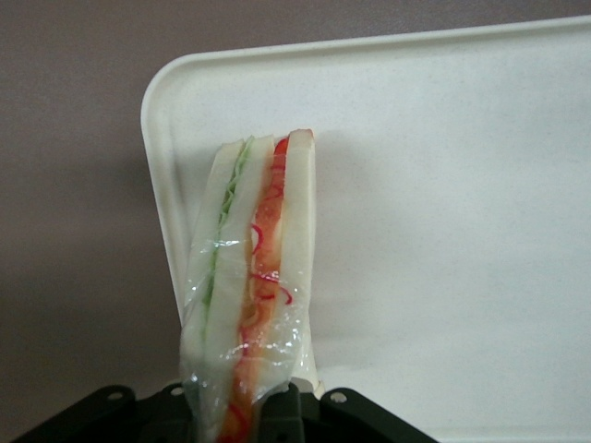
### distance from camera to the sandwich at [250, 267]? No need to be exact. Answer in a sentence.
In this image, the depth of the sandwich at [250, 267] is roughly 12 centimetres.

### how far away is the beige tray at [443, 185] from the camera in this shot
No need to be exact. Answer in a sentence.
The beige tray at [443, 185] sits 20 centimetres from the camera.

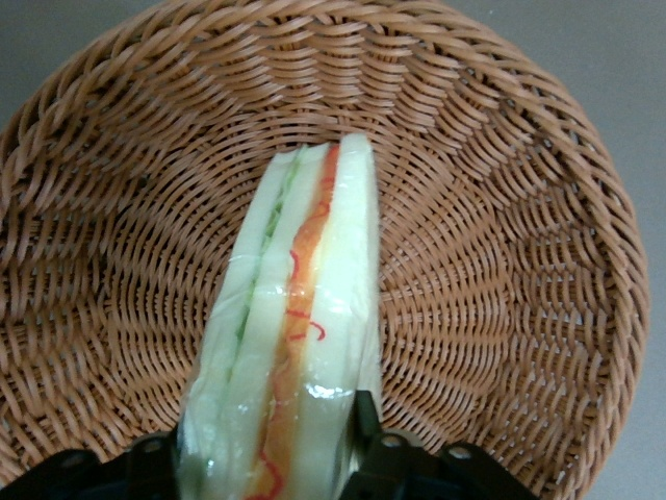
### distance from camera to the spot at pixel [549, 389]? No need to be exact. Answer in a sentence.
In this image, the depth of the spot at pixel [549, 389] is roughly 20 centimetres.

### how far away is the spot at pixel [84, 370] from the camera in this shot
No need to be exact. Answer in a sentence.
The spot at pixel [84, 370] sits 20 centimetres from the camera.

